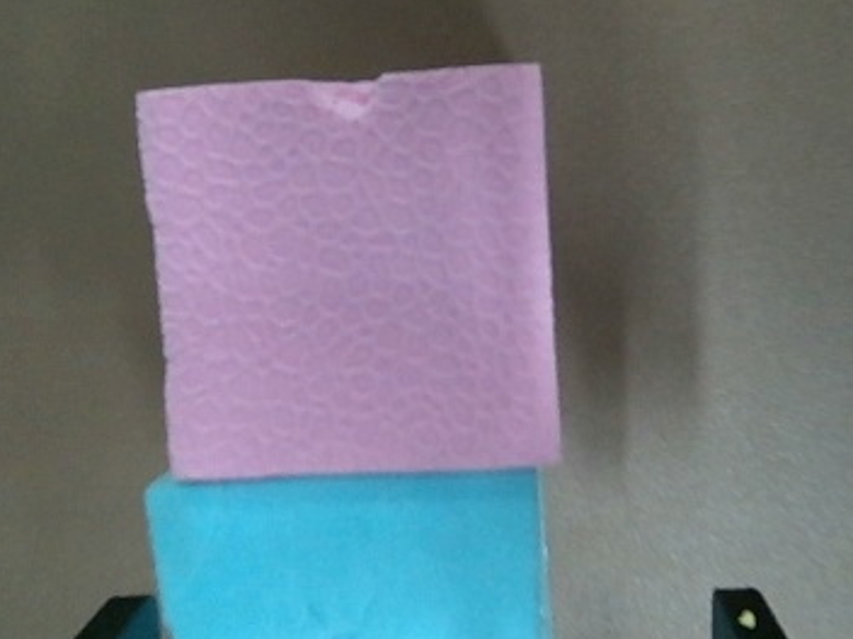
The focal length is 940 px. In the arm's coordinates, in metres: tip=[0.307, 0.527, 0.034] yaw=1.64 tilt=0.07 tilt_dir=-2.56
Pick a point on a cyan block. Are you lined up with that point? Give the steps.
Cyan block: at (357, 620)
Going straight down, the gripper lands at: (438, 604)
Error right in the picture ≈ -0.011 m
Error up in the picture ≈ 0.006 m
Picture right, in the arm's axes = (cos(yaw), sin(yaw)) = (cos(1.64), sin(1.64)) = (-0.069, 0.998)
Picture up, in the arm's axes = (-sin(yaw), cos(yaw)) = (-0.998, -0.069)
Move = error right × picture right + error up × picture up = -0.011 × (-0.069, 0.998) + 0.006 × (-0.998, -0.069) = (-0.005, -0.011) m
Target = tip + move = (0.307, 0.527) + (-0.005, -0.011) = (0.302, 0.516) m
Distance to move = √((-0.005)² + (-0.011)²) = 0.012 m
Lined up (within 0.02 m)? 0.012 < 0.02, so yes
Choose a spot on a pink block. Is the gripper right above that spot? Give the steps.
Pink block: at (352, 228)
Going straight down, the gripper lands at: (438, 604)
Error right in the picture ≈ -0.010 m
Error up in the picture ≈ 0.066 m
Picture right, in the arm's axes = (cos(yaw), sin(yaw)) = (cos(1.64), sin(1.64)) = (-0.069, 0.998)
Picture up, in the arm's axes = (-sin(yaw), cos(yaw)) = (-0.998, -0.069)
Move = error right × picture right + error up × picture up = -0.010 × (-0.069, 0.998) + 0.066 × (-0.998, -0.069) = (-0.065, -0.015) m
Target = tip + move = (0.307, 0.527) + (-0.065, -0.015) = (0.242, 0.512) m
Distance to move = √((-0.065)² + (-0.015)²) = 0.067 m
Lined up (within 0.02 m)? 0.067 ≥ 0.02, so no
